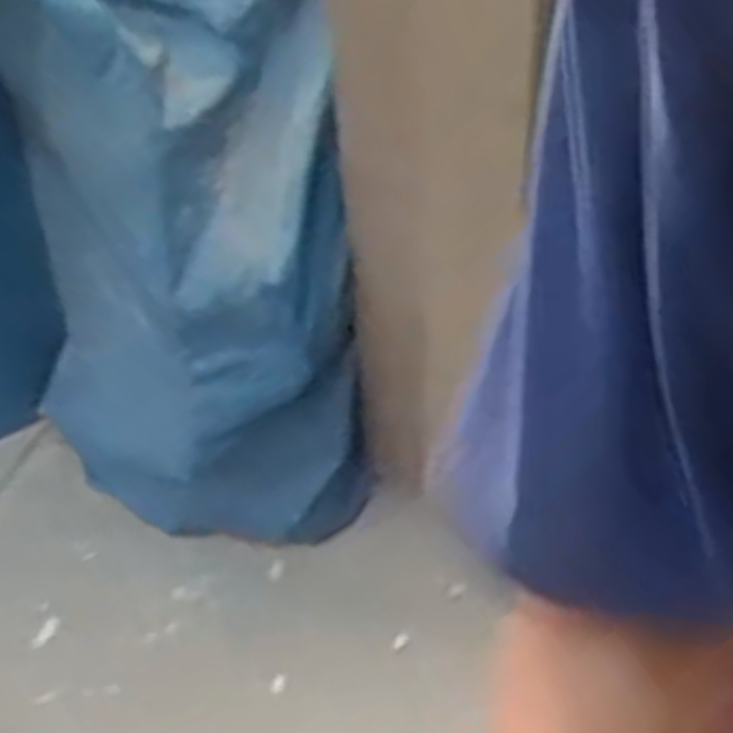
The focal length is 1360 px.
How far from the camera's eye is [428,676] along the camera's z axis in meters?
1.367

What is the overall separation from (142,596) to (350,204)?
0.514 metres

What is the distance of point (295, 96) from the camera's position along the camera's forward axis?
45.22 inches

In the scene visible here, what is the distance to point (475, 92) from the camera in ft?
3.713

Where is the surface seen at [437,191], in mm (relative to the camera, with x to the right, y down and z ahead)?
(62, -149, 1178)

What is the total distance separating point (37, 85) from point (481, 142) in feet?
1.190

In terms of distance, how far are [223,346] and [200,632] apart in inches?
13.78

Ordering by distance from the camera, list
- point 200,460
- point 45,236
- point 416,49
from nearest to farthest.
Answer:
point 416,49 < point 45,236 < point 200,460

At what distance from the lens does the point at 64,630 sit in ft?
4.624

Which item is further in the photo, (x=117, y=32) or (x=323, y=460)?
(x=323, y=460)

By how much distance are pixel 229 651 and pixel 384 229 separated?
1.594ft

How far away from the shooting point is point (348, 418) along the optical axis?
1.339 meters

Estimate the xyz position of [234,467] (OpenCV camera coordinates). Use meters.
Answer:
(-0.128, 0.098, 1.331)

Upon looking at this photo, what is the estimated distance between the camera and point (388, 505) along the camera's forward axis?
54.89 inches

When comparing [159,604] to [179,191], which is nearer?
[179,191]

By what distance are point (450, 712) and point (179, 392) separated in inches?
16.25

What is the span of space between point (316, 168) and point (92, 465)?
45.1 cm

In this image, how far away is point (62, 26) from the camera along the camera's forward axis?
1.043 metres

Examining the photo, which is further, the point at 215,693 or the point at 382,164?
the point at 215,693

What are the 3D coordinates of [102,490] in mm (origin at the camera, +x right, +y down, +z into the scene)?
(-275, 131, 1446)

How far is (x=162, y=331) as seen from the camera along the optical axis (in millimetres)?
1228

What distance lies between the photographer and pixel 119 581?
1.435 metres

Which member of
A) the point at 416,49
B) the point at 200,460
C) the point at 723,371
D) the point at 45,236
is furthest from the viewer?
the point at 200,460
